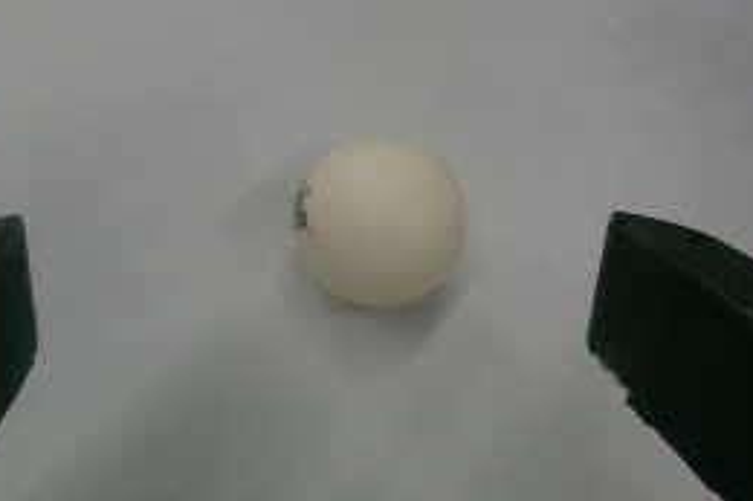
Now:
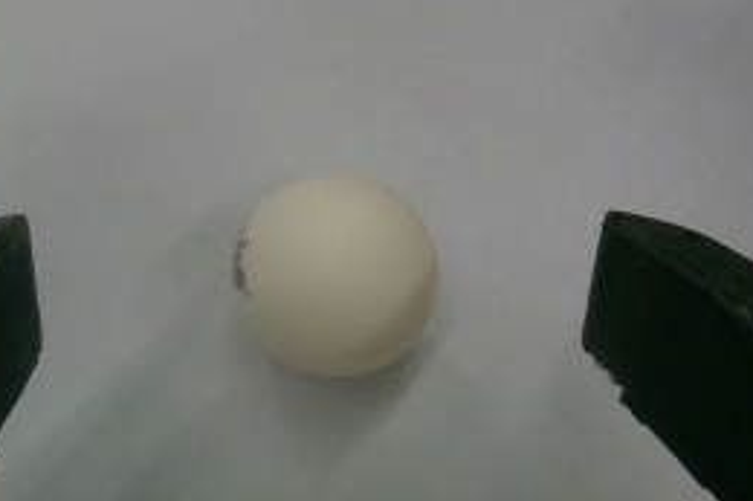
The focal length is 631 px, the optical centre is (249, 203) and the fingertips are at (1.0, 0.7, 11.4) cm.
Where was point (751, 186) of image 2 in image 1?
[746, 177]
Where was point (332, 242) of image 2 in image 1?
[381, 189]
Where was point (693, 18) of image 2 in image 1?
[694, 29]
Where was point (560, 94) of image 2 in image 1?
[572, 91]
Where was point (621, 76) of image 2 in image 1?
[627, 78]
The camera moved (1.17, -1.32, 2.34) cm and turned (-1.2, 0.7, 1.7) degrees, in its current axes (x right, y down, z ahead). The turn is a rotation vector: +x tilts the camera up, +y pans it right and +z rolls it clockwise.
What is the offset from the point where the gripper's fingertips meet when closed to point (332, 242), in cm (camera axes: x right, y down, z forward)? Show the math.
In image 1: (381, 189)
Lens distortion: small
Corrected for the turn = (381, 189) rotated by (1.2, -0.7, -1.7) degrees = (372, 172)
Parallax in y = 172 - 242 = -70 px
Pixels from centre = 172 - 203 = -31 px
Depth = (focal length * move down - pixels from centre * move ahead) / parallax = (631 * (-1.32) - (-31) * 2.34) / (-70) = (-832.92 - (-72.54)) / (-70) = -760.38 / (-70) = 10.9 cm
Right of the camera = (x - centre x) * depth / focal length = (332 - 249) * 10.9 / 631 = 1.4 cm
Down from the camera = (y - centre y) * depth / focal length = (242 - 203) * 10.9 / 631 = 0.7 cm
From the fingertips = (right, down, depth) - fingertips = (1.4, 0.7, 10.9) - (1.0, 0.7, 11.4) = (0.4, 0.0, -0.5) cm
If I closed now, would that point be between the fingertips? yes
